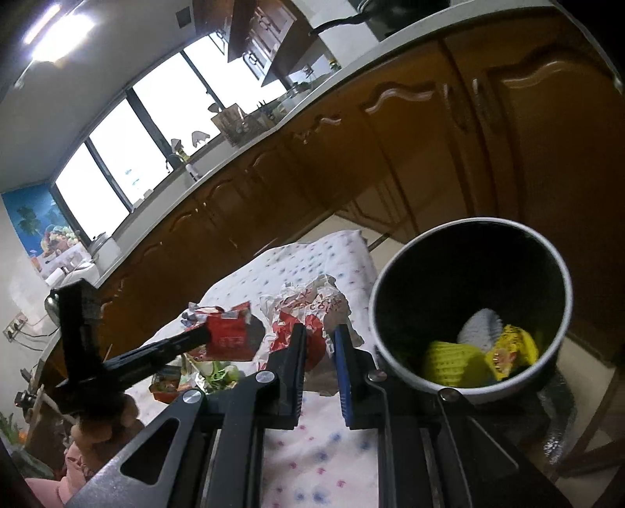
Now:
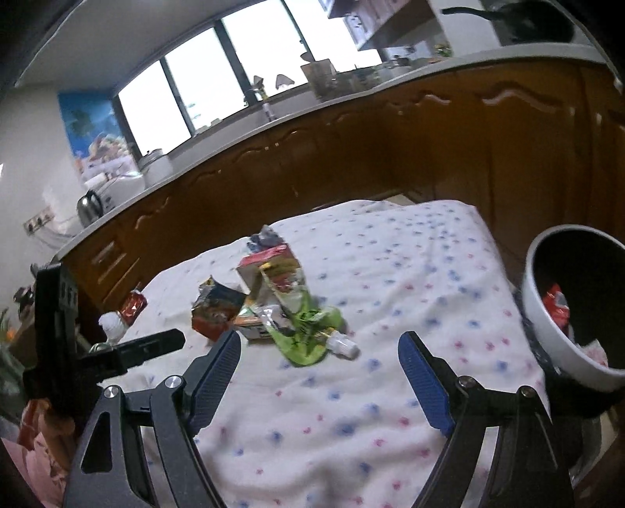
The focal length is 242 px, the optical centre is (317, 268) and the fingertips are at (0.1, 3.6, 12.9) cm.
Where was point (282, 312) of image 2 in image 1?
[201, 377]
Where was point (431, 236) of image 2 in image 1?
[310, 279]
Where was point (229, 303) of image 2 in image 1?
[173, 375]
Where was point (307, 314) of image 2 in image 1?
[217, 374]
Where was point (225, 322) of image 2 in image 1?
[175, 389]
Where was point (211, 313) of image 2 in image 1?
[162, 386]
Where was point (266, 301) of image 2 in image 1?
[191, 370]
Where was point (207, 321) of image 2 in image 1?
[162, 392]
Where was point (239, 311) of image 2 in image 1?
[179, 380]
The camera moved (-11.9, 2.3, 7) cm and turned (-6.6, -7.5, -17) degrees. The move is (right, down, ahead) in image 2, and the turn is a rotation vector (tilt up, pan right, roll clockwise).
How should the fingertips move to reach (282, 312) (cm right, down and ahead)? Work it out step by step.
Same point in image 1: (201, 377)
Lens distortion: too large to triangulate
Depth ≈ 25.6 cm
Right of the camera = (x − centre x) × depth / focal length = (282 − 317) × 25.6 / 242 = -3.7 cm
Down from the camera = (y − centre y) × depth / focal length = (312 − 268) × 25.6 / 242 = 4.7 cm
From the fingertips = (right, down, depth) − fingertips = (-3.7, 4.7, 25.6) − (0.1, 3.6, 12.9) = (-3.8, 1.1, 12.7) cm
Would closing now pinch that exact spot? no
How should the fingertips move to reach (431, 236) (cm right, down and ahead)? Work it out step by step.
Same point in image 1: (310, 279)
Lens distortion: too large to triangulate
Depth ≈ 30.4 cm
Right of the camera ≈ 15.8 cm
Down from the camera ≈ -4.5 cm
From the fingertips = (right, down, depth) − fingertips = (15.8, -4.5, 30.4) − (0.1, 3.6, 12.9) = (15.7, -8.1, 17.5) cm
Would closing now pinch that exact spot? no
